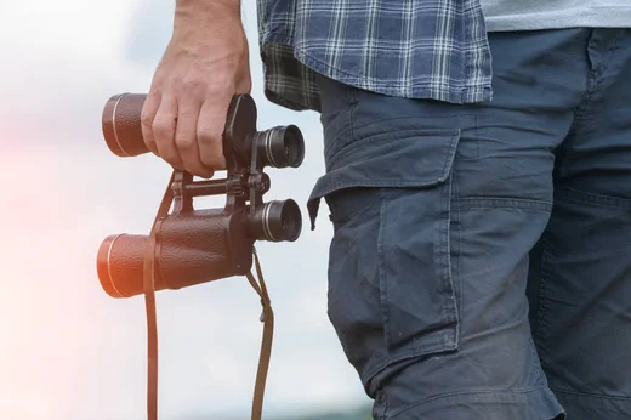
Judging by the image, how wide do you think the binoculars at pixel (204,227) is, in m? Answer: Best guess: 0.209 m.
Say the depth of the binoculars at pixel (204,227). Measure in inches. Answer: 61.7 in, roughly.
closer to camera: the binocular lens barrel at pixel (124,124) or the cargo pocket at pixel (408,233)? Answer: The cargo pocket is closer to the camera.
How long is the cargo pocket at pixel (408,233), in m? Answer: Estimated 0.188 m.
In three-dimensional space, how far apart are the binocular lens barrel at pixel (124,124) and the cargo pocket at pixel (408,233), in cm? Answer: 37.0 cm
